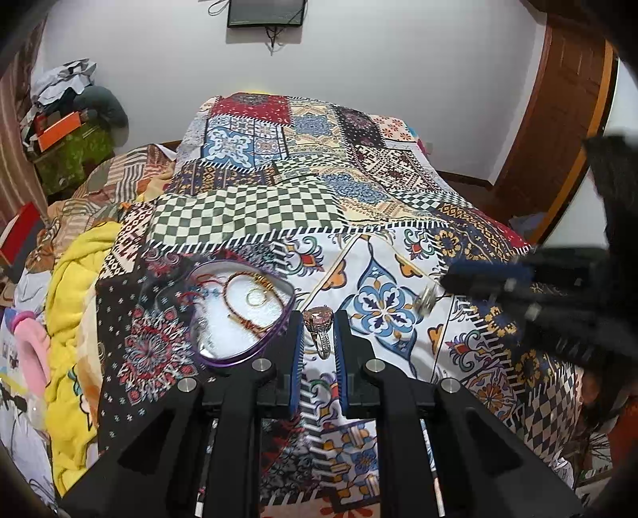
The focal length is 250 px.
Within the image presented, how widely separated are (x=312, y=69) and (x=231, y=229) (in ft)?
4.37

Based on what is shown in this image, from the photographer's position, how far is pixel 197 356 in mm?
157

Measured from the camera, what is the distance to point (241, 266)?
221 mm

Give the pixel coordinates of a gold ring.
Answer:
[256, 297]

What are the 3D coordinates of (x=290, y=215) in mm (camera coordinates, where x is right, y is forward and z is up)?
(-35, 287, 49)

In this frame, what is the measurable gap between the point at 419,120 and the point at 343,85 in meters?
0.60

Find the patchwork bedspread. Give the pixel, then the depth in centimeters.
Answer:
(287, 175), 44.2 centimeters

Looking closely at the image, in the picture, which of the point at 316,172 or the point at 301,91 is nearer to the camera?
the point at 316,172

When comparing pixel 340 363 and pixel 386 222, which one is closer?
pixel 340 363

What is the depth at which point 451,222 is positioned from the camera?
350 millimetres

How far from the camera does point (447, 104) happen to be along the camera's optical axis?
1.32 meters

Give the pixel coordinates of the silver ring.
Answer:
(427, 299)

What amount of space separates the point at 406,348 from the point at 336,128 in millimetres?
640

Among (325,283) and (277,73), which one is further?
(277,73)

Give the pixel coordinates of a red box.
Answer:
(20, 235)

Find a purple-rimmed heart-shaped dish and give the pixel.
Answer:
(238,358)

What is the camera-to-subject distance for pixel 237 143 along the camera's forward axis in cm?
52.3

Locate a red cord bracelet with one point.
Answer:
(235, 297)

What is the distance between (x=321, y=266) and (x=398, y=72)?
153.9cm

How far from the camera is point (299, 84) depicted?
45.89 inches

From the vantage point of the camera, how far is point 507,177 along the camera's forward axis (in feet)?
5.23

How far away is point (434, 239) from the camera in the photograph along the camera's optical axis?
30.9cm

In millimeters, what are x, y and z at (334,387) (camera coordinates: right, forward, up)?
(12, 182, -108)
